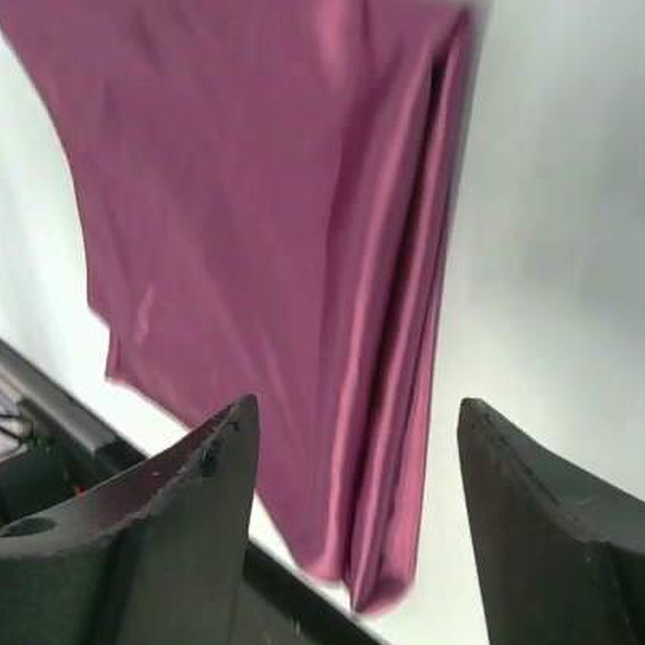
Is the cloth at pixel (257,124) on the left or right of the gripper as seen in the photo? Left
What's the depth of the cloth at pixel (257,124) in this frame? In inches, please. 9.6 inches
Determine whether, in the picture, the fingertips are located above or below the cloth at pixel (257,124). Below
